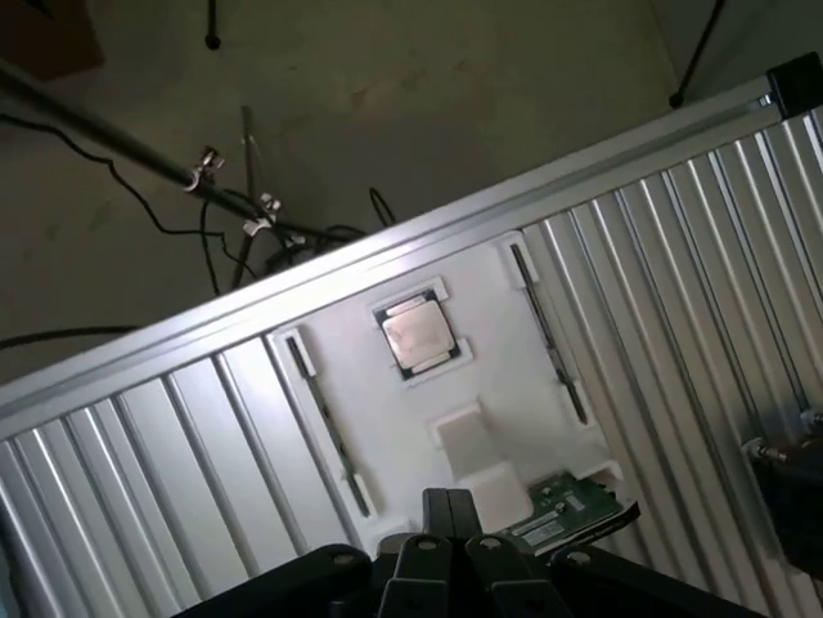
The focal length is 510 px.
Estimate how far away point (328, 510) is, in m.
0.380
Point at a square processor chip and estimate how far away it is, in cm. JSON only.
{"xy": [416, 327], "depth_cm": 35.3}
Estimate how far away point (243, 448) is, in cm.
37.6
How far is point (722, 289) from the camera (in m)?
0.384
